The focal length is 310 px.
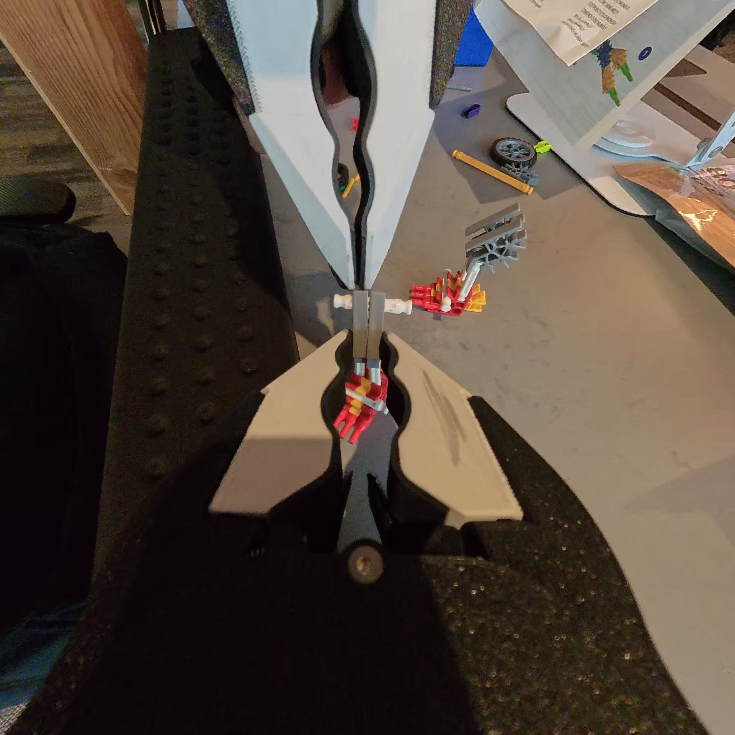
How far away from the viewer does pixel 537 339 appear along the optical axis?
0.209 meters

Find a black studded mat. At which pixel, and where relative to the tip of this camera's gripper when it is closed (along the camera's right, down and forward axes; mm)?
(191, 238), offset (-122, -74, 59)

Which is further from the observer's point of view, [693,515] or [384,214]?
[693,515]

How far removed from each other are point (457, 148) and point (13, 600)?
480 mm

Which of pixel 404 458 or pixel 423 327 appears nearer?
pixel 404 458

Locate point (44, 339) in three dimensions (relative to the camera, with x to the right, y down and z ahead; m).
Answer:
(-0.202, -0.018, 0.193)

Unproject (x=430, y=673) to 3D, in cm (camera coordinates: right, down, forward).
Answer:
(0.8, 4.0, 4.0)

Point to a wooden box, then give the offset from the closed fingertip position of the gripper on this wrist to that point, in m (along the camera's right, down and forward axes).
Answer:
(80, 80), offset (-0.528, -0.513, 0.414)

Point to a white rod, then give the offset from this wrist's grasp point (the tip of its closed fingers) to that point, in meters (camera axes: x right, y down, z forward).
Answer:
(397, 305), offset (0.012, -0.011, -0.022)

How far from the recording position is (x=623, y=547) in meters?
0.152

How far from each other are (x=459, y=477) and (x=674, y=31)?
318 mm

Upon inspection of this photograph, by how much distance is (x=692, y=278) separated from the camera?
24.1 centimetres

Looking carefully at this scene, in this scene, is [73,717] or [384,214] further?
[384,214]

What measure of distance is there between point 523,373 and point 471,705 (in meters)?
0.184

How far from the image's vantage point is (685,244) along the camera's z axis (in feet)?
0.848

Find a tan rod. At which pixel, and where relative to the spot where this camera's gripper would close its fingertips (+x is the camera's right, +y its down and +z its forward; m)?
[491,170], offset (0.116, -0.171, 0.139)

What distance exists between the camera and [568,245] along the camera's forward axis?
0.831 feet

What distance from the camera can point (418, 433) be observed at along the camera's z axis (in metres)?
0.082

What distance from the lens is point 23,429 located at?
0.170 metres

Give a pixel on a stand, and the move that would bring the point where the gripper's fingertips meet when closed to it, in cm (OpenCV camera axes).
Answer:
(545,132), offset (19.1, -23.8, 17.9)

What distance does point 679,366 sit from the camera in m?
0.202

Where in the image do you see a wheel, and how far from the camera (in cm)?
(513, 153), 30.6 cm

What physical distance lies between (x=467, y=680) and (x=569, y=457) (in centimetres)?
16.6
